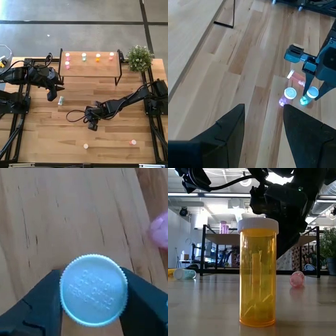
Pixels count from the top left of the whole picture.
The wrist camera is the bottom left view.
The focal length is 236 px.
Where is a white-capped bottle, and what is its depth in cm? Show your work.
Position in the image: (93, 289)
Edge pixels: (93, 254), (93, 326)
Span in the image = 326 − 254 = 72 px
True span ≈ 2.7 cm
Distance = focal length × true span ÷ span in the image = 236 × 2.7 ÷ 72 = 8.9 cm
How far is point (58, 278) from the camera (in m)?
0.093
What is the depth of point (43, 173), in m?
0.156
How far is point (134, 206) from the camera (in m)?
0.148
